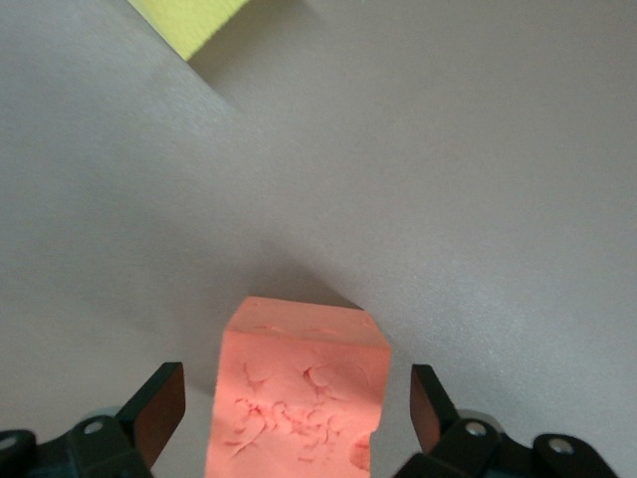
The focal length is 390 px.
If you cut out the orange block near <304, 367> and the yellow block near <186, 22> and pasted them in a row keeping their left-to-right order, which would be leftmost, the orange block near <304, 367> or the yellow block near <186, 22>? the yellow block
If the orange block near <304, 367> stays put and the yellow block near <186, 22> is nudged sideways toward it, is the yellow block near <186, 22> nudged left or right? right
